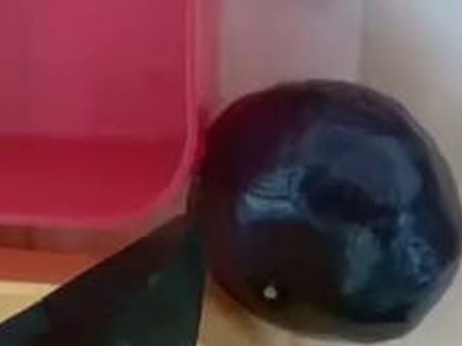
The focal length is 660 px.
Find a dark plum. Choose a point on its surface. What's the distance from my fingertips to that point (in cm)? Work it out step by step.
Where the fingertips would meet: at (382, 247), depth ≈ 10.9 cm
Dark plum: at (329, 207), depth ≈ 14.0 cm
Forward = object depth - fingertip depth = 14.0 - 10.9 = 3.1 cm
Right of the fingertips ≈ -0.8 cm
Down from the fingertips ≈ -0.3 cm
Straight-line distance = sqrt(forward^2 + right^2 + down^2) = sqrt(3.1^2 + (-0.8)^2 + (-0.3)^2) = 3.2 cm
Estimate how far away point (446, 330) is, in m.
0.197
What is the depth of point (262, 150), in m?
0.144
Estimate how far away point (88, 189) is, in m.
0.150
